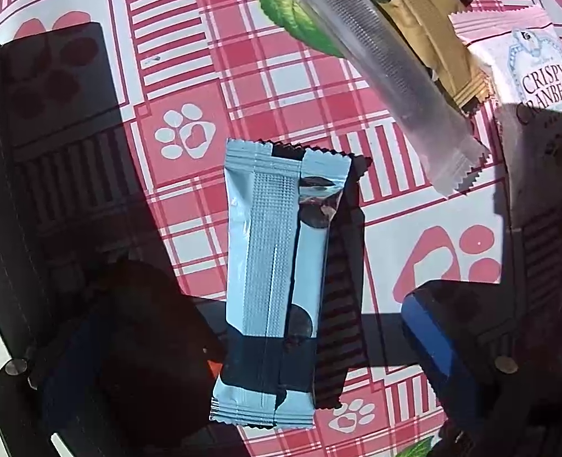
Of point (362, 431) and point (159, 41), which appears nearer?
point (159, 41)

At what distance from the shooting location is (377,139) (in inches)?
5.98

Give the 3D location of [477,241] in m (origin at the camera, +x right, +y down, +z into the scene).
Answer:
(0.107, 0.009, 0.162)

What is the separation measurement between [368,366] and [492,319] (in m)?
0.080

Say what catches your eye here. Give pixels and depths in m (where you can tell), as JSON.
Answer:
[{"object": "clear packet", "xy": [378, 58]}, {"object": "light blue snack packet", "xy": [269, 279]}, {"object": "strawberry-and-paw tablecloth", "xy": [181, 54], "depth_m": 0.142}]

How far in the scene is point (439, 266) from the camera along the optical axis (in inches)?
6.41

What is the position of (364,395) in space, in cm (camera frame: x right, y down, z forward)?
(4.9, 9.7, 17.4)

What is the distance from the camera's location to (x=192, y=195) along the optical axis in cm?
15.3

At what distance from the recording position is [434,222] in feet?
0.521

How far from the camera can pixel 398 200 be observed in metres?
0.157

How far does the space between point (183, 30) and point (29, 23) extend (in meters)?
0.105

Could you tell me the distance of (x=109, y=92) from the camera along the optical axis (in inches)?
5.61

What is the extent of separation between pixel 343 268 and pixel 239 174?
0.224 feet

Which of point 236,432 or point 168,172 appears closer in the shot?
point 168,172

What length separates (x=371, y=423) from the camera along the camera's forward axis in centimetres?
17.8

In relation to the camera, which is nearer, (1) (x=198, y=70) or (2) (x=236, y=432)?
(1) (x=198, y=70)

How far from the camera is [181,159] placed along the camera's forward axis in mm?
150
